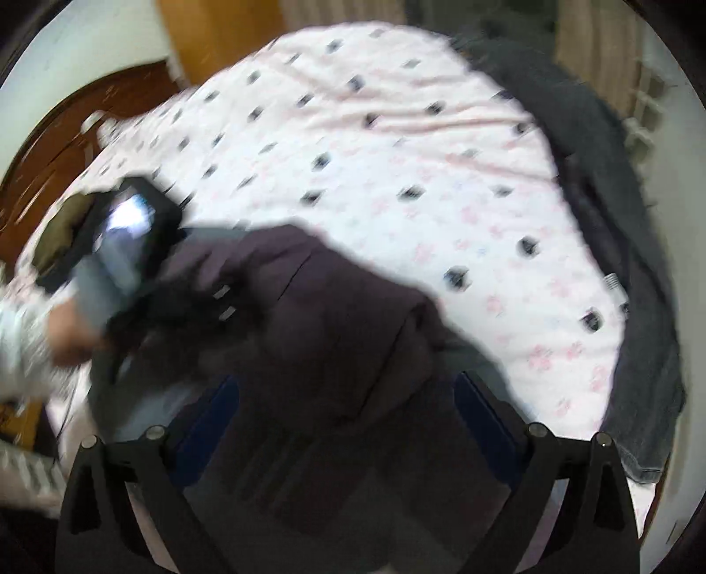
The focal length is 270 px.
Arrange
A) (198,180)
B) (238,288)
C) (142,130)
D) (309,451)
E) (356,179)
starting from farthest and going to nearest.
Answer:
(142,130) → (198,180) → (356,179) → (238,288) → (309,451)

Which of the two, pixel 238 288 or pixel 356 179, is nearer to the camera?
pixel 238 288

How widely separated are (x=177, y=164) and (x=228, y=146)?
0.182 m

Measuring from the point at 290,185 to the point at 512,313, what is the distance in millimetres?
370

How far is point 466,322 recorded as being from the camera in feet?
0.818

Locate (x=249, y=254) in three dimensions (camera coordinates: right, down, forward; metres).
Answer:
(-0.095, -0.038, 0.254)

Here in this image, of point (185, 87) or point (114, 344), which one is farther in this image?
point (185, 87)

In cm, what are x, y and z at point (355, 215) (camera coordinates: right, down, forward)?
(1.2, -10.5, 35.3)

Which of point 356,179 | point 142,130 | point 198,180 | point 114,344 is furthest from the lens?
point 142,130

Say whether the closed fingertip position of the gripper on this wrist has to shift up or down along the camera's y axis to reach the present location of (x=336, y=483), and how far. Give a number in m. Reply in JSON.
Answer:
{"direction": "down", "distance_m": 0.111}

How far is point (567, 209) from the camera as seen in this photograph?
0.994 ft

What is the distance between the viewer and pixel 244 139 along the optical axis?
56.1 centimetres

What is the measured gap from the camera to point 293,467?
18.6 cm

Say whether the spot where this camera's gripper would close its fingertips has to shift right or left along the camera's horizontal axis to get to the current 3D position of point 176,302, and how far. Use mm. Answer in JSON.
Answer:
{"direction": "left", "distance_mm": 138}

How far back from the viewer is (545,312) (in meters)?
0.233

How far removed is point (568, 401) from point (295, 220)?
0.396 meters

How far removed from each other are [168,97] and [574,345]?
6.462 feet

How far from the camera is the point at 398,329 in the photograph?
197mm

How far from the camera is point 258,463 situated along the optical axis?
19.1 centimetres

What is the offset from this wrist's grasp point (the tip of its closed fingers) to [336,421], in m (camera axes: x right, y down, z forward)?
(-0.008, 0.062, 0.065)

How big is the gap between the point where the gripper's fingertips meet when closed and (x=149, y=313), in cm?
15.6

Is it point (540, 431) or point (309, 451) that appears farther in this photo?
point (309, 451)

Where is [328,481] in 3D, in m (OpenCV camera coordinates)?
(-0.014, 0.147, 0.176)

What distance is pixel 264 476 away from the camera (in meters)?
0.184

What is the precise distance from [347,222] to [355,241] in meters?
0.035

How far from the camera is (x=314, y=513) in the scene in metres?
0.162

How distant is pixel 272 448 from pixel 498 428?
0.621ft
